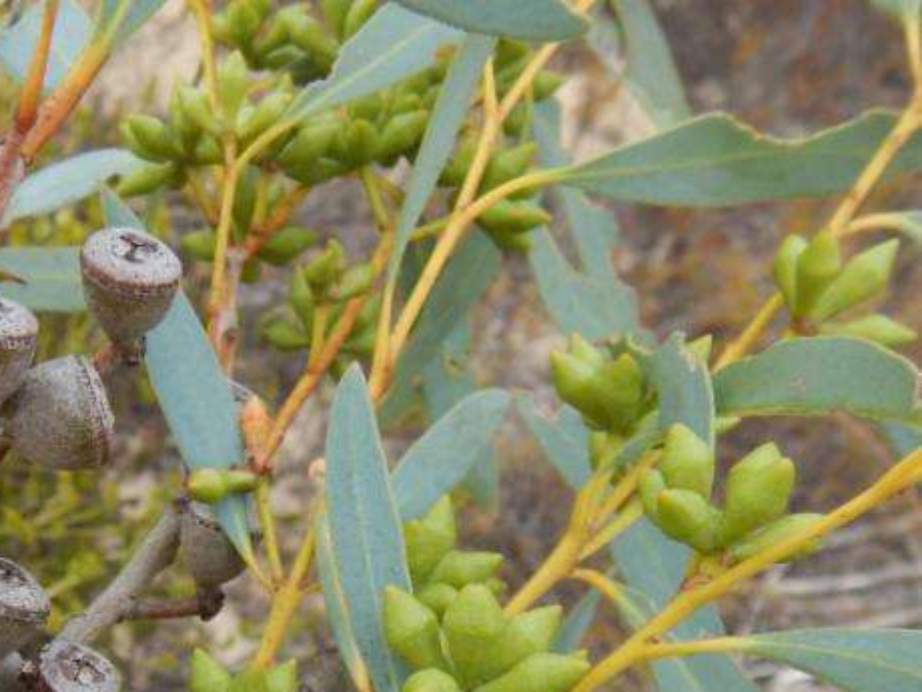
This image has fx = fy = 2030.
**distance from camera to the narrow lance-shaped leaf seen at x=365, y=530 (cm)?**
~21.1 centimetres

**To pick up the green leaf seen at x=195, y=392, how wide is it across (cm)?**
~0.8 centimetres

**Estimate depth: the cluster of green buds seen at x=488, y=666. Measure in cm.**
~19.8 centimetres

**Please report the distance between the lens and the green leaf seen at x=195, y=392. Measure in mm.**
~232 millimetres

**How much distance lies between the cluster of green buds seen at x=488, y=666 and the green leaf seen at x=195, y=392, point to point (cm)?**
~5.4 centimetres

